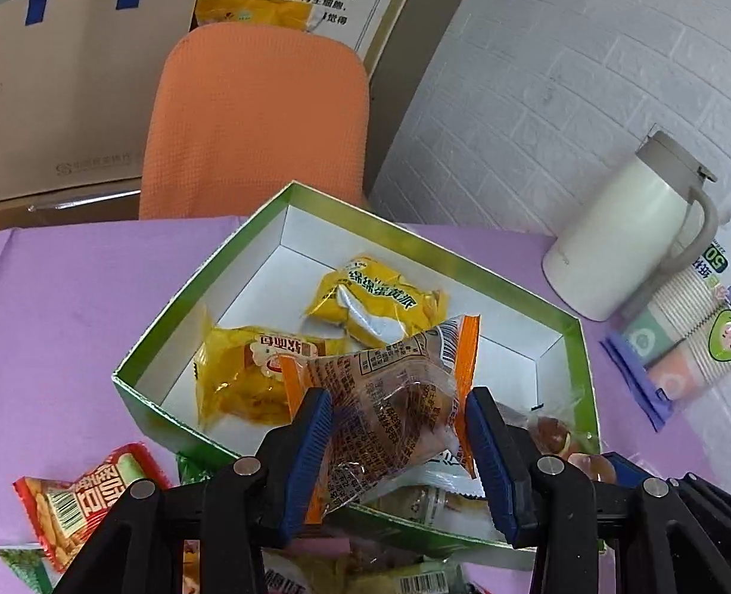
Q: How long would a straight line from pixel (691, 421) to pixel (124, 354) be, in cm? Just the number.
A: 63.7
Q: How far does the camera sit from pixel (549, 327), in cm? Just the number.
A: 29.5
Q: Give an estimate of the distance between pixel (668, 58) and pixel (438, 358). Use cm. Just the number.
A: 58.5
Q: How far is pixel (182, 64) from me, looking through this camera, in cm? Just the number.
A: 39.4
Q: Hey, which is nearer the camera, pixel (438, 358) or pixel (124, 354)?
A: pixel (438, 358)
